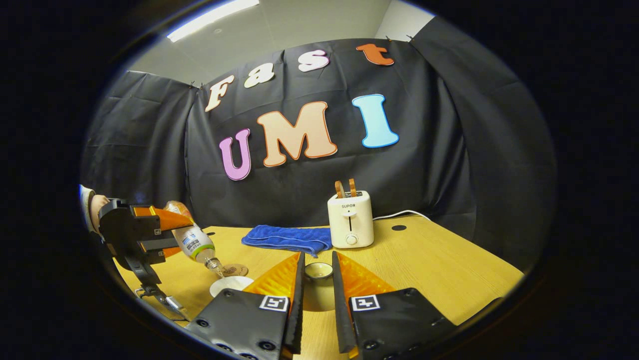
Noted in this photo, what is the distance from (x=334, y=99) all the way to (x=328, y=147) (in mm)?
313

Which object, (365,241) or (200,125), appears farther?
(200,125)

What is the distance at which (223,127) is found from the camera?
880mm

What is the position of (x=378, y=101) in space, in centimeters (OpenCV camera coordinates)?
(29.0, -47.2, 66.5)

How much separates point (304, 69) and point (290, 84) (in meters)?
0.17

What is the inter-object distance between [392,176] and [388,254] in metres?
0.40

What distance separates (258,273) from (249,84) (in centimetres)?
125.1

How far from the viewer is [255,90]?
0.84 m

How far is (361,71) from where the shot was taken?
69.0 cm

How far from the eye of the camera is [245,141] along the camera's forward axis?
2.724 ft

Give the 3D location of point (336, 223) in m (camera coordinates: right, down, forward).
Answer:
(0.045, 0.126, 0.441)

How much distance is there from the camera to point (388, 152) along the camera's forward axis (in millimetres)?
658

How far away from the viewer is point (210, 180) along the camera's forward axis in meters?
0.89

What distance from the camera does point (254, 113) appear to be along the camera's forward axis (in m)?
0.82

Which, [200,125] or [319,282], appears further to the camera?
[200,125]

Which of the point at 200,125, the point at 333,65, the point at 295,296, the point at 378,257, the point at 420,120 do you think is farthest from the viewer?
the point at 200,125

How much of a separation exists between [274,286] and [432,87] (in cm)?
98.6

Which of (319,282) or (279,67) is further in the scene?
(279,67)

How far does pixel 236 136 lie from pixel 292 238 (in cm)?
76.6

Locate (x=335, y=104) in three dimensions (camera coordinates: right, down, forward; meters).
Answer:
(0.075, -0.474, 0.738)

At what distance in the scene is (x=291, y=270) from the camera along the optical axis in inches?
4.15

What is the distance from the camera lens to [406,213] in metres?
0.64

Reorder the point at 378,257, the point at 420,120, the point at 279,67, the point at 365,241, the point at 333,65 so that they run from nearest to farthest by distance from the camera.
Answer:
1. the point at 378,257
2. the point at 365,241
3. the point at 420,120
4. the point at 333,65
5. the point at 279,67
